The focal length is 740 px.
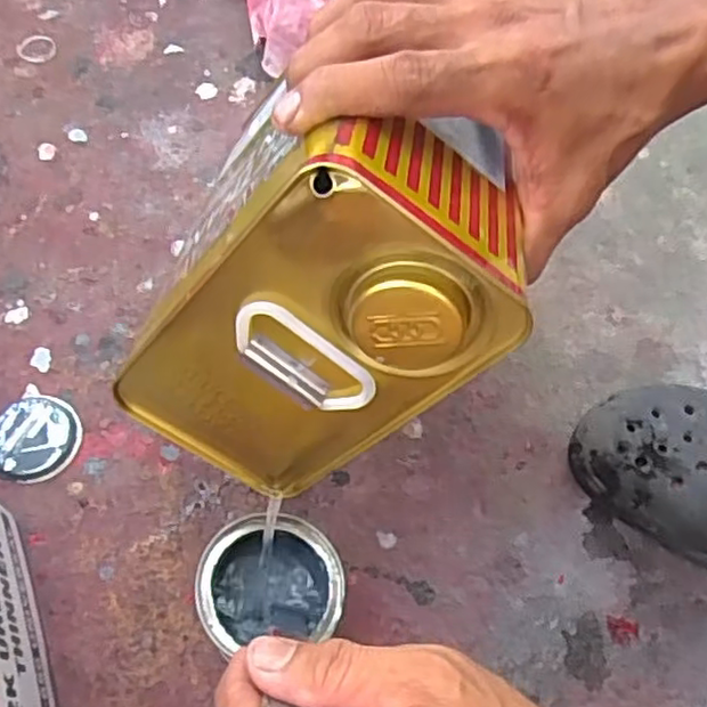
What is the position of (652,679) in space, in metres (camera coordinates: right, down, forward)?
(0.178, 0.196, 0.472)

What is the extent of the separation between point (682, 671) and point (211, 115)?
0.549 metres

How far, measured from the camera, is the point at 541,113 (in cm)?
28.4

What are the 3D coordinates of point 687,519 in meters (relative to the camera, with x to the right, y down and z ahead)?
(0.200, 0.100, 0.474)

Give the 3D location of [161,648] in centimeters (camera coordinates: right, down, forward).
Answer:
(-11.9, 17.9, 44.8)

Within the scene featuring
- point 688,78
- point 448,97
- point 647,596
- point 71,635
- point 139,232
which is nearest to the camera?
point 448,97

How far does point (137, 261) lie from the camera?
577mm

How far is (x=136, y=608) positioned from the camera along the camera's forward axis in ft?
1.497

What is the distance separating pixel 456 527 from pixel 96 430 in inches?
10.06

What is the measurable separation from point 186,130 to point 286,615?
0.434 m

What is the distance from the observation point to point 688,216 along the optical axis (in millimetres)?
640

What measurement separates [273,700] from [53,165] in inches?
20.19

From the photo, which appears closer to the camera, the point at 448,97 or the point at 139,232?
the point at 448,97

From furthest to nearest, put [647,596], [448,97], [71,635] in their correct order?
[647,596], [71,635], [448,97]

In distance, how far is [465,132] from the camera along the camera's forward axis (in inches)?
11.70

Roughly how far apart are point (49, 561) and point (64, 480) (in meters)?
0.054

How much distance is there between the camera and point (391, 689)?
0.248 m

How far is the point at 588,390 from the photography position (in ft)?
1.823

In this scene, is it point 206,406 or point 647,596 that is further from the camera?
point 647,596

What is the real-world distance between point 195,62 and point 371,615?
1.675 ft

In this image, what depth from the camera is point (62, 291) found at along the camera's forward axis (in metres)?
0.559

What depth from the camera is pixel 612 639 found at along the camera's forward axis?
479 mm

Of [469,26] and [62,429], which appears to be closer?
[469,26]
